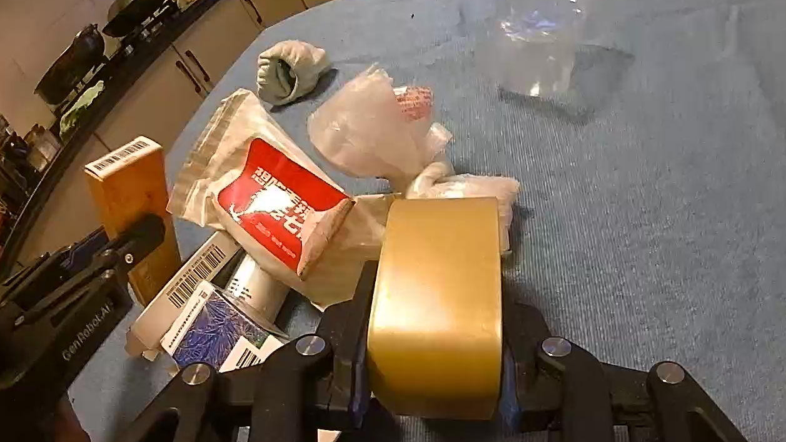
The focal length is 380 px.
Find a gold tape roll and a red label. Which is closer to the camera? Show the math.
Gold tape roll: at (438, 304), depth ≈ 9.0 cm
Red label: at (272, 204), depth ≈ 15.6 cm
Compare the depths: 9.0 < 15.6
Closer to the camera: gold tape roll
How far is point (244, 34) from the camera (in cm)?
125.0
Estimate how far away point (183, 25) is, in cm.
98.0
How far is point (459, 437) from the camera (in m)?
0.113
